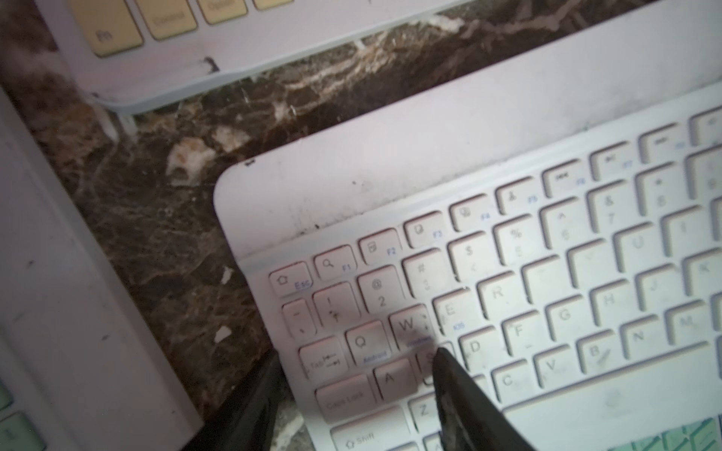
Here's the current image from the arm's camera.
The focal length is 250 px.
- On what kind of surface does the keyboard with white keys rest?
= The keyboard with white keys rests on a dark, marble-patterned surface.
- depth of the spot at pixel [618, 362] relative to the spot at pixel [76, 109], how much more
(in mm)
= 21
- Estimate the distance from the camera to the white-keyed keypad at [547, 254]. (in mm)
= 91
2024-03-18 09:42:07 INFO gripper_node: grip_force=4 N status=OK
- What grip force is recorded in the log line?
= The log line records a grip force of 4 N.
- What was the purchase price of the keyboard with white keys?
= The purchase price of that keyboard cannot be determined from the photo.
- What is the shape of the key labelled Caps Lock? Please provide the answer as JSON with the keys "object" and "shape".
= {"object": "Caps Lock key", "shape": "rounded rectangle"}
